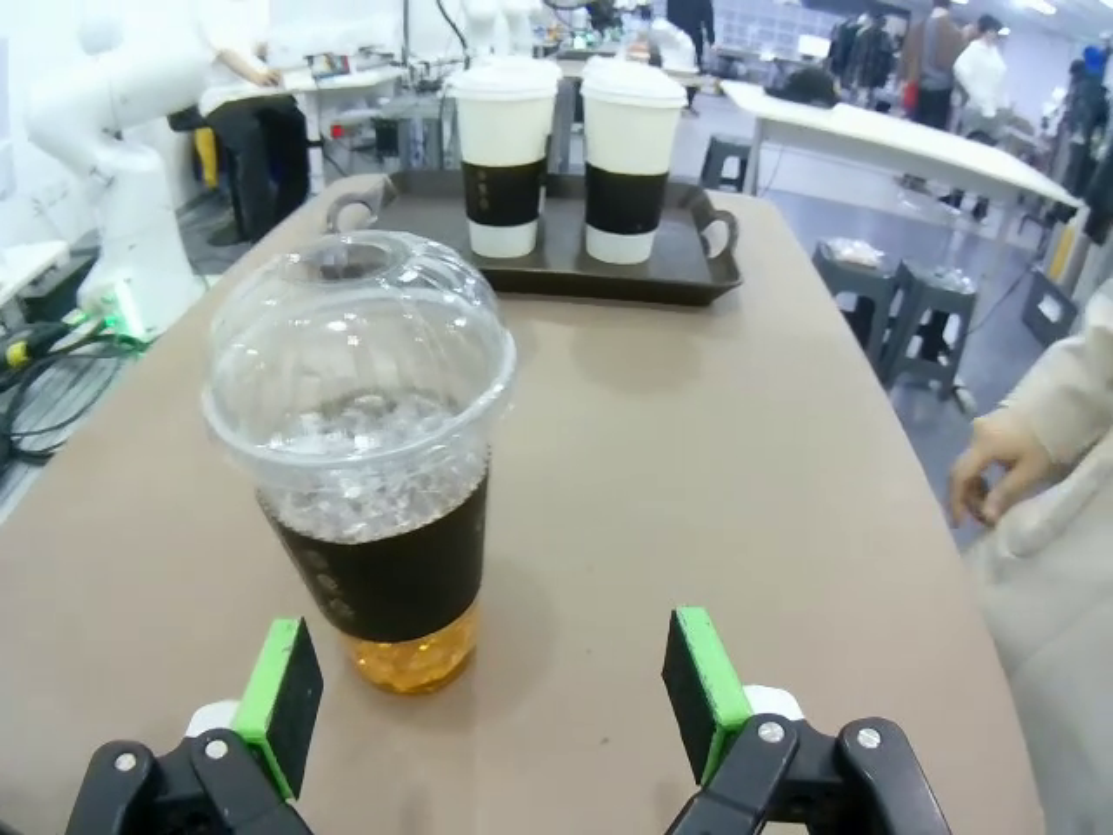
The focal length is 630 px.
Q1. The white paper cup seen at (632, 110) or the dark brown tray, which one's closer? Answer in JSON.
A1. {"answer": "white paper cup"}

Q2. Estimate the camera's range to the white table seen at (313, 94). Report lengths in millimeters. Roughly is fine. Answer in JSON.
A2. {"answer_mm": 1975}

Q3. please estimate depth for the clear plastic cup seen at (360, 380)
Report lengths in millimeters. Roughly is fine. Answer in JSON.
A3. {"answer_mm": 142}

